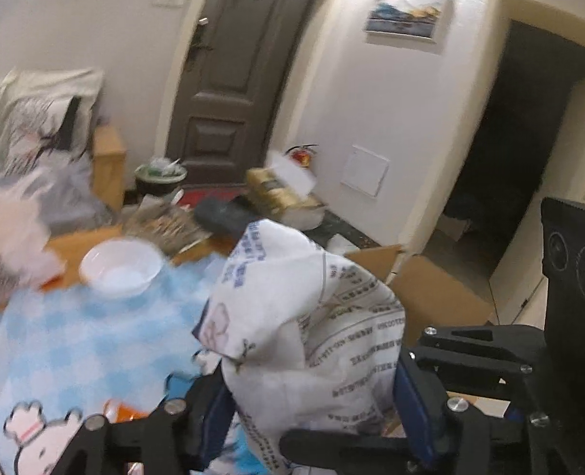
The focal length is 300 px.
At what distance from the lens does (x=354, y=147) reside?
1921 millimetres

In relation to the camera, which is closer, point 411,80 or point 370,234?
point 411,80

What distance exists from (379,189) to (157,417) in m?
1.880

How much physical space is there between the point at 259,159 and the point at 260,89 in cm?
60.4

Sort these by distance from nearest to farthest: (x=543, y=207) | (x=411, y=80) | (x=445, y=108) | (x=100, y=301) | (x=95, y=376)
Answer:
(x=543, y=207)
(x=95, y=376)
(x=100, y=301)
(x=445, y=108)
(x=411, y=80)

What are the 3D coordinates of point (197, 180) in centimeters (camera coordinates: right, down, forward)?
(-73.0, -44.9, 215.9)

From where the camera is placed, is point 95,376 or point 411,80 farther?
point 411,80

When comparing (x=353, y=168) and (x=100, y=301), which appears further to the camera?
(x=353, y=168)

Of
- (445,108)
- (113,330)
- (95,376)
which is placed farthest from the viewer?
(445,108)

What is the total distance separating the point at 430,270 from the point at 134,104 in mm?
1698

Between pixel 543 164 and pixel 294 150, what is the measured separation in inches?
84.52

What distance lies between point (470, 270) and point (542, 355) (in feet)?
8.169

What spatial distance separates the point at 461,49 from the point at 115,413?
2.007 m

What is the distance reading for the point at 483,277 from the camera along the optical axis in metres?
2.116

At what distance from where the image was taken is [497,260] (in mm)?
2435

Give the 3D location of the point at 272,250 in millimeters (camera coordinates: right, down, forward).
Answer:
(-6, 4, 95)

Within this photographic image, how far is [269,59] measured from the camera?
6.429ft

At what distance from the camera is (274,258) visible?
94mm

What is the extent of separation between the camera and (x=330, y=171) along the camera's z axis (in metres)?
2.106

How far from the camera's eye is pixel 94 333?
32.4 cm

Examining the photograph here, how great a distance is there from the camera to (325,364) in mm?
91

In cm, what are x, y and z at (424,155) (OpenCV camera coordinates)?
(75.2, -49.7, 154.7)

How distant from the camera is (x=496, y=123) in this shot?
2.055 metres
